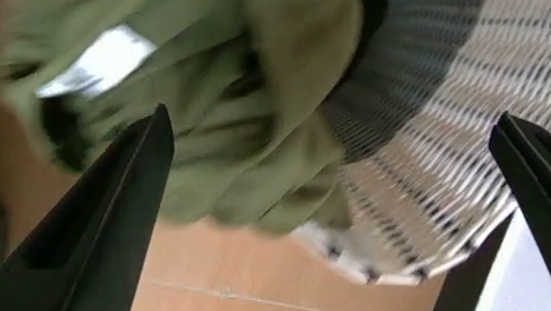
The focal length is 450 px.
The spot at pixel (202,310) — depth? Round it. Approx. 0.72m.
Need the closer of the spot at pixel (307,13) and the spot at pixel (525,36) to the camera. The spot at pixel (307,13).
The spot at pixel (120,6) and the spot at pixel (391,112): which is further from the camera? The spot at pixel (391,112).
